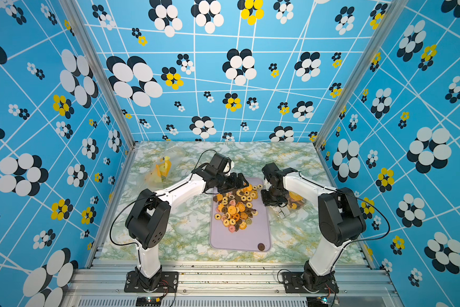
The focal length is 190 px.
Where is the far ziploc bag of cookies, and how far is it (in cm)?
(168, 166), 102.6 cm
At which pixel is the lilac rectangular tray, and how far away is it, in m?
(222, 238), 0.854 m
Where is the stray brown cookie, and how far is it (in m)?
(261, 246), 0.832 m
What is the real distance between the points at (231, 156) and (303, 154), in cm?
43.3
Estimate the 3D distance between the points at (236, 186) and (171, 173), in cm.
43.6
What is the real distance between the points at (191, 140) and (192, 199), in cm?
40.3
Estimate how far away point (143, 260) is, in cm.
57.6
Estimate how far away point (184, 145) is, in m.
1.22
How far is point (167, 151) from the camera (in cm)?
108.1
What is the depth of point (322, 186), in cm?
56.5
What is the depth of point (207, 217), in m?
0.93
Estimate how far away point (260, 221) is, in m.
0.91
